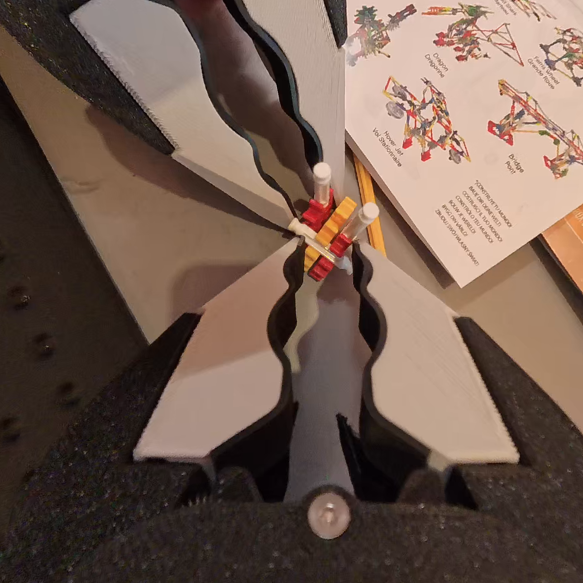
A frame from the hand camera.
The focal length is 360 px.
Estimate depth: the spot at x=307, y=31.
0.115 meters

How far does the camera sit from the spot at x=48, y=102?
0.189 meters

Tell me: the spot at x=108, y=291 or the spot at x=346, y=231, which is nearer the camera?
the spot at x=346, y=231

